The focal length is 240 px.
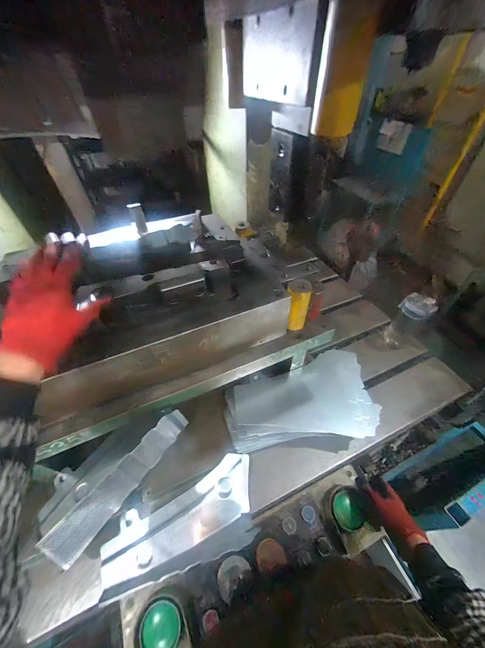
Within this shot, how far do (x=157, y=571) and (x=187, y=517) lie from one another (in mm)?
91

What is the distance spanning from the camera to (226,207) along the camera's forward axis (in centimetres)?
112.8

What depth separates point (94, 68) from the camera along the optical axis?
95.1cm

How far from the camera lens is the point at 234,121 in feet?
2.638

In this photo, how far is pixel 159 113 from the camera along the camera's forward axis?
118.0 centimetres

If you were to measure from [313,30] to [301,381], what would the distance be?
1.974 ft

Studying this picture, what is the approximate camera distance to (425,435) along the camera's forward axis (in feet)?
2.829

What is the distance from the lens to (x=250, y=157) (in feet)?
2.674

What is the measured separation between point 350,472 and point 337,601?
0.229 metres

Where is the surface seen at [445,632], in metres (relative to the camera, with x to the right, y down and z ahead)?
(0.258, 0.392, 0.304)

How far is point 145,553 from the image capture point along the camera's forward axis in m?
0.447

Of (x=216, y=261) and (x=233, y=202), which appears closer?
(x=216, y=261)

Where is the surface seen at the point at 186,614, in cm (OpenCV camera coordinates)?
(-10.3, 53.2, 43.9)

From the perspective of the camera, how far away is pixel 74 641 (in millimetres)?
775

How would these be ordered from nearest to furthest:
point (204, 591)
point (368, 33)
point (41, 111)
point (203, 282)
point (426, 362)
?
point (368, 33)
point (203, 282)
point (204, 591)
point (426, 362)
point (41, 111)

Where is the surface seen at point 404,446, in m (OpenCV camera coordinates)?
(0.557, 0.420, 0.820)

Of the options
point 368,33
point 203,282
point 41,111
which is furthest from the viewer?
point 41,111

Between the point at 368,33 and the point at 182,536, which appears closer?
the point at 368,33

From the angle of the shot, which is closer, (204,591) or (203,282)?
(203,282)

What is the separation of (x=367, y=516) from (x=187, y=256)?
655mm

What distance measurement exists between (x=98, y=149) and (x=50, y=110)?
240 mm

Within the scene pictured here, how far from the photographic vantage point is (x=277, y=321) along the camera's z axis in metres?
0.508

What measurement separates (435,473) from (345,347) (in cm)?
97.0
